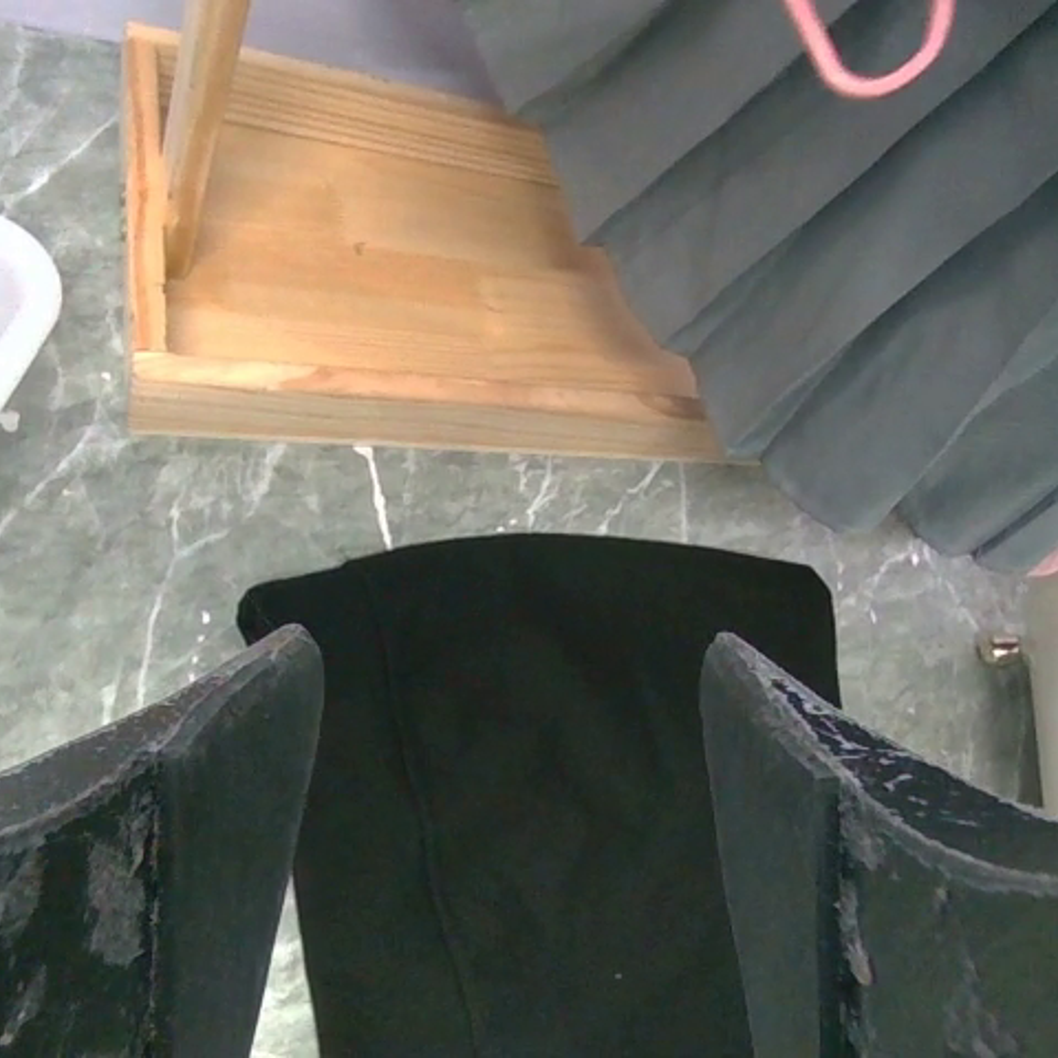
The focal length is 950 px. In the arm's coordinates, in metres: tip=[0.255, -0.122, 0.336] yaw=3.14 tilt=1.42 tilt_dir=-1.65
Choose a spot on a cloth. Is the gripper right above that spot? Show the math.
Cloth: at (508, 662)
Where the gripper would land: (203, 912)
Error right in the picture ≈ 0.134 m
Error up in the picture ≈ 0.136 m
Picture right, in the arm's axes = (cos(yaw), sin(yaw)) = (cos(3.14), sin(3.14)) = (-1.000, 0.002)
Picture up, in the arm's axes = (-sin(yaw), cos(yaw)) = (-0.002, -1.000)
Move = error right × picture right + error up × picture up = 0.134 × (-1.000, 0.002) + 0.136 × (-0.002, -1.000) = (-0.134, -0.136) m
Target = tip + move = (0.255, -0.122) + (-0.134, -0.136) = (0.121, -0.258) m
Length of the move = √((-0.134)² + (-0.136)²) = 0.191 m
Lined up (within 0.02 m)? 0.191 ≥ 0.02, so no
